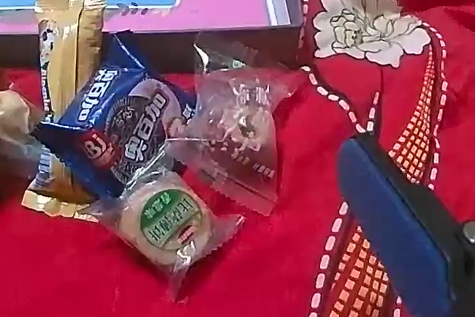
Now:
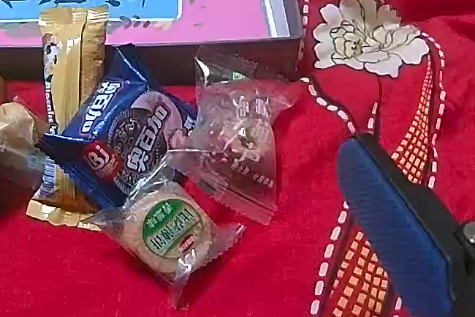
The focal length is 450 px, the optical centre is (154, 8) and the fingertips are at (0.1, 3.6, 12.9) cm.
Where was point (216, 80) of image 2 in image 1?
[215, 68]
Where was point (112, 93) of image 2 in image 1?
[110, 80]
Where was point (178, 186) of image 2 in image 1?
[177, 175]
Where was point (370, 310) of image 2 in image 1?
[371, 304]
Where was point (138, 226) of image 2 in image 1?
[136, 217]
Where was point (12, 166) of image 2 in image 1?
[6, 155]
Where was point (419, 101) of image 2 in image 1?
[420, 91]
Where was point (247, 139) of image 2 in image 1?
[247, 128]
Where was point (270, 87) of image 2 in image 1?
[271, 75]
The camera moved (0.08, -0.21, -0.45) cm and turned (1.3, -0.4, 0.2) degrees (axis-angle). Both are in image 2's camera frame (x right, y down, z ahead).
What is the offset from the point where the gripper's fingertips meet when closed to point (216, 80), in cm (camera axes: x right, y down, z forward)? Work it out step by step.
In image 1: (215, 68)
Lens distortion: small
With the camera's turn undone = (215, 68) rotated by (-1.3, 0.4, -0.2) degrees = (219, 78)
Parallax in x = 219 - 216 = 3 px, too small to triangulate
Depth ≈ 22.2 cm
Right of the camera = (x - centre x) * depth / focal length = (216 - 154) * 22.2 / 450 = 3.1 cm
Down from the camera = (y - centre y) * depth / focal length = (80 - 8) * 22.2 / 450 = 3.6 cm
From the fingertips = (right, down, depth) - fingertips = (3.1, 3.6, 22.2) - (0.1, 3.6, 12.9) = (3.0, 0.0, 9.3) cm
Would the fingertips close on that exact spot? no
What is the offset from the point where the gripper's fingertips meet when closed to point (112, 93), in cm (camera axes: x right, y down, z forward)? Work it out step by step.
In image 1: (110, 80)
Lens distortion: small
With the camera's turn undone = (110, 80) rotated by (-1.3, 0.4, -0.2) degrees = (113, 91)
Parallax in y = 91 - 93 = -2 px, too small to triangulate
Depth ≈ 21.1 cm
Right of the camera = (x - centre x) * depth / focal length = (112 - 154) * 21.1 / 450 = -2.0 cm
Down from the camera = (y - centre y) * depth / focal length = (93 - 8) * 21.1 / 450 = 4.0 cm
From the fingertips = (right, down, depth) - fingertips = (-2.0, 4.0, 21.1) - (0.1, 3.6, 12.9) = (-2.1, 0.4, 8.2) cm
Would the fingertips close on that exact spot? no
